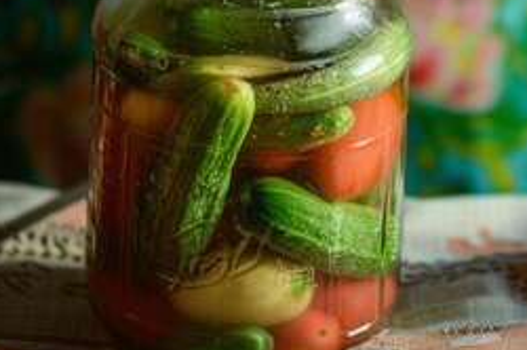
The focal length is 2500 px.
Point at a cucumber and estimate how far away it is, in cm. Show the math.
Pixel: (192, 178)
Opposite edges: (157, 273), (230, 79)
Size in the image = √((230 - 157)² + (273 - 79)²) = 207 px
Physical size ≈ 9.3 cm
Distance = focal length · physical size / size in the image = 2500 · 9.3 / 207 = 112.3 cm
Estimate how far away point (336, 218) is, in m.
1.14
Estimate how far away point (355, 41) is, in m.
1.17
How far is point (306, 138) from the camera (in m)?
1.13
